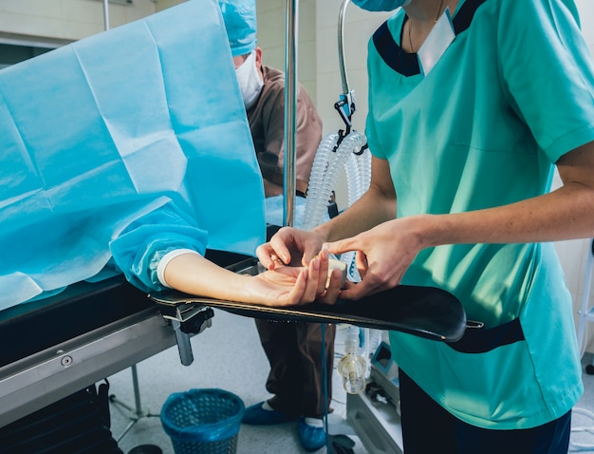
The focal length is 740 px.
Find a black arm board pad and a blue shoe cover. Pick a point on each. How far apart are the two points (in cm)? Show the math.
Black arm board pad: at (361, 313), depth ≈ 118.2 cm
Blue shoe cover: at (264, 416), depth ≈ 247.6 cm
Difference across the image ≈ 54.0 cm
Depth difference = 247.6 − 118.2 = 129.4 cm
Straight-line distance = √(difference across the image² + depth difference²) = √(54.0² + 129.4²) = 140.2 cm
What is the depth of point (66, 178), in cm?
150.8
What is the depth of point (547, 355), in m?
1.242
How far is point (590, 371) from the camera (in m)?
2.761
